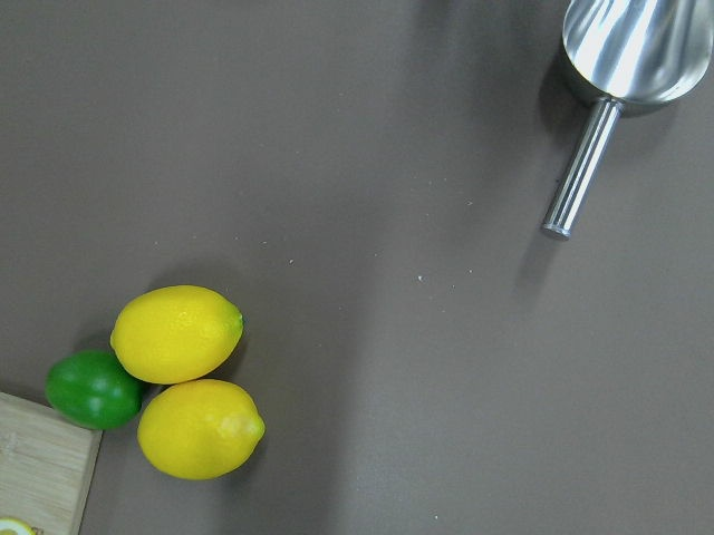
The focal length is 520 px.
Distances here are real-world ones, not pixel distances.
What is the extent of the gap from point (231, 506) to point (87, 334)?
17.4 centimetres

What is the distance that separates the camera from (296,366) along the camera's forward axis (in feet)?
1.271

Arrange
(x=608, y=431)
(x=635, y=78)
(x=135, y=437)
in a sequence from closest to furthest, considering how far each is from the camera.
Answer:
(x=635, y=78), (x=608, y=431), (x=135, y=437)

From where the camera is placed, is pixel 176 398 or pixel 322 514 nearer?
pixel 176 398

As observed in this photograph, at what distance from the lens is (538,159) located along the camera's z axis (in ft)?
1.226

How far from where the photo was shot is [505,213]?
375 mm

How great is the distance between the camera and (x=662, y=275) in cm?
36.4

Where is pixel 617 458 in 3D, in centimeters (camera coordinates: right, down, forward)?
(18.3, 13.7, 36.4)

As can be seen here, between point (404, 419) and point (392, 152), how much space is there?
7.80 inches

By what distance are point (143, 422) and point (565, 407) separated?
294mm

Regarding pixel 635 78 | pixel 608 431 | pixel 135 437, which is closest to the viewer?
pixel 635 78

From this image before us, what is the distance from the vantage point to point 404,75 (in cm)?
38.4

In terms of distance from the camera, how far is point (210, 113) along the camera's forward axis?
39.8cm

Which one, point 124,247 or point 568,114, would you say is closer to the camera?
point 568,114

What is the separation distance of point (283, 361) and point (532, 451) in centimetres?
19.2

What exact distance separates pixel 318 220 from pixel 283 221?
0.027m

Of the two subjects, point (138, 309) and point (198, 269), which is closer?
point (138, 309)

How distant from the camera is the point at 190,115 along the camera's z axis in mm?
399

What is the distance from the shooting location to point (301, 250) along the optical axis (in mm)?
389

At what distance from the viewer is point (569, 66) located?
0.331 metres

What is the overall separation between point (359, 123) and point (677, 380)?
0.293 m

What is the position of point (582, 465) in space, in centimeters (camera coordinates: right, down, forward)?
(16.0, 14.2, 36.7)

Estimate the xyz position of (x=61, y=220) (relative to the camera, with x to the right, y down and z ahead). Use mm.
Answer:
(-235, -36, 408)
